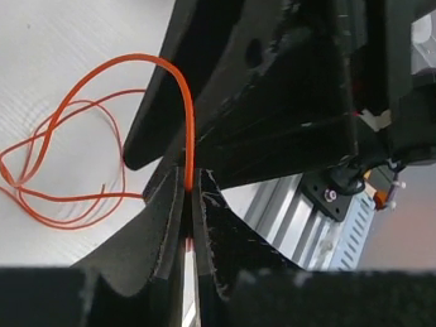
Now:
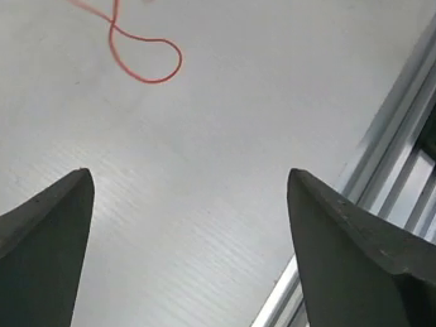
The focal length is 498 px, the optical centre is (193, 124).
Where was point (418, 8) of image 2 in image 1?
hidden
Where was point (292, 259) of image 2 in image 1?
[192, 304]
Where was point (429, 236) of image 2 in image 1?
[308, 268]
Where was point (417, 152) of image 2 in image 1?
[299, 195]
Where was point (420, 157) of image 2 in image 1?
[301, 200]
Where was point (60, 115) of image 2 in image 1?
out of view
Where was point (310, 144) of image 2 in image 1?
hidden
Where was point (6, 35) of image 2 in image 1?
out of view
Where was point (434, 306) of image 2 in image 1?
on the gripper
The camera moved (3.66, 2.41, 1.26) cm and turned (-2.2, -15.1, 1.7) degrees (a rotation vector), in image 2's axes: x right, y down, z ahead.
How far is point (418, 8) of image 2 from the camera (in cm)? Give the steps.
Same point in image 1: hidden, so can't triangulate
Depth by eye ≈ 52.5 cm
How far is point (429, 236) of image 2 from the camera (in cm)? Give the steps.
Same point in image 1: (308, 268)
Lens distortion: small
Corrected for the turn = (308, 268) rotated by (2.2, 15.1, -1.7) degrees = (461, 255)
Parallax in x = 461 − 429 = 32 px
Pixels from centre = 461 − 193 = 268 px
Depth = (focal length × move right − pixels from centre × move ahead) / parallax = (498 × 3.66 − 268 × 1.26) / 32 = (1822.68 − 337.68) / 32 = 1485 / 32 = 46.4 cm
